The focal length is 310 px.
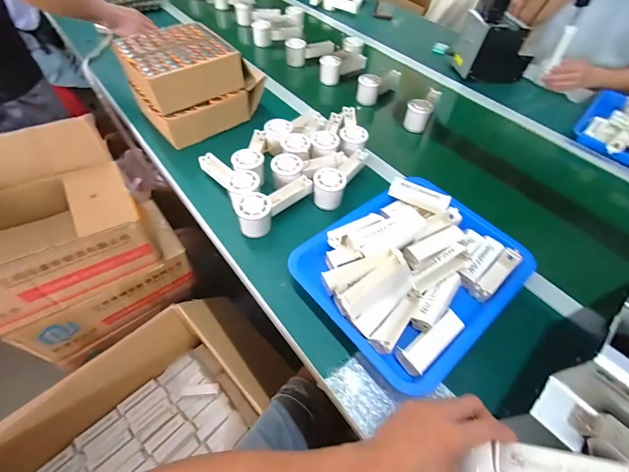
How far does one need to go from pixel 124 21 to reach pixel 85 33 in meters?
0.341

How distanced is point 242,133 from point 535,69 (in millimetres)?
981

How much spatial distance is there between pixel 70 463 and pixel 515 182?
1.404m

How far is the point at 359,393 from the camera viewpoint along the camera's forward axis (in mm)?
391

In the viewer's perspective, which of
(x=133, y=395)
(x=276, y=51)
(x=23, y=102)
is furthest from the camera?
(x=276, y=51)

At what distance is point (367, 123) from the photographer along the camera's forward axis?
906 mm

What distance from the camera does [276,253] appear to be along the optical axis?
21.64 inches

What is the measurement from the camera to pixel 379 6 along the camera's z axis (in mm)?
1350

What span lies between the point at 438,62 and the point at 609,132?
1.942ft

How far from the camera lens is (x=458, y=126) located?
1.399m

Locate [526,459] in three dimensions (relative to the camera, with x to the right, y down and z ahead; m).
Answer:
(0.202, 0.213, 0.293)

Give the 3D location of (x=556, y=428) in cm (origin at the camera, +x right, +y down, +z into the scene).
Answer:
(24.6, 19.6, 31.3)

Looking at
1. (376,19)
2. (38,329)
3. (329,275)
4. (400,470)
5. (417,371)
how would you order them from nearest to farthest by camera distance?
(400,470)
(417,371)
(329,275)
(38,329)
(376,19)

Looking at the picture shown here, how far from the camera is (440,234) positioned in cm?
49.3

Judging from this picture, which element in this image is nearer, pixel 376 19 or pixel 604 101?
pixel 604 101

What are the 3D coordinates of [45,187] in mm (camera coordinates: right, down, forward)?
(-591, -106, 676)

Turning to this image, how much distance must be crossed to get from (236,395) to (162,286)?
37.8 centimetres

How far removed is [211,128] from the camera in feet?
2.225

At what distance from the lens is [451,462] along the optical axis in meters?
0.291

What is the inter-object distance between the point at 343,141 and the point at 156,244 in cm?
47.8

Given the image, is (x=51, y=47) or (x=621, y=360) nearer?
(x=621, y=360)

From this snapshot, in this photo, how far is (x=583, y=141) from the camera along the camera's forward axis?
2.548ft

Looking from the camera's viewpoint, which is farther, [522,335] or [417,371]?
[522,335]
